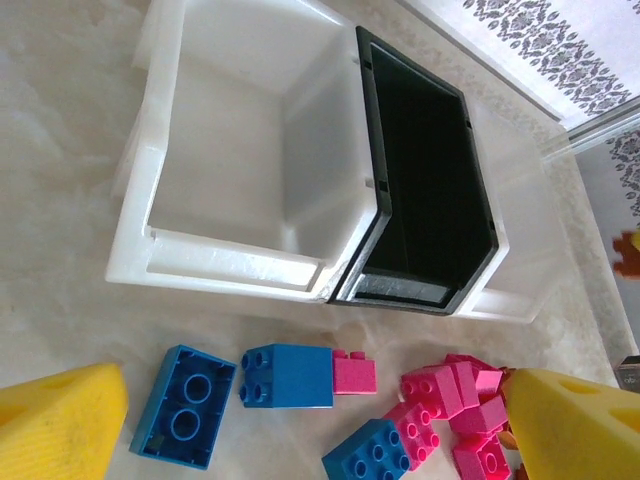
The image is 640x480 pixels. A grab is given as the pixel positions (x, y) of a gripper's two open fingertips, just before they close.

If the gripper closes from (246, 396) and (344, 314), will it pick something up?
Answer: No

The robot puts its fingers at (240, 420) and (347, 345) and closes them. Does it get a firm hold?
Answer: Yes

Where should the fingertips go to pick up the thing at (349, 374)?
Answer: [[302, 333], [302, 427]]

